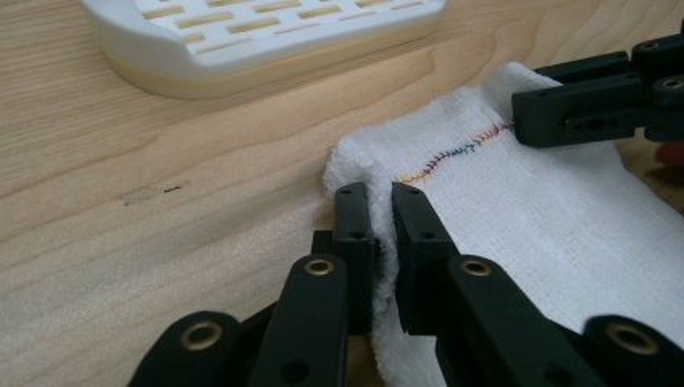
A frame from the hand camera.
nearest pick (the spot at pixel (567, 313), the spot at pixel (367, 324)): the spot at pixel (367, 324)
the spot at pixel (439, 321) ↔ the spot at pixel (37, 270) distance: 10.1 cm
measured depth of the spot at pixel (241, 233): 10.6 cm
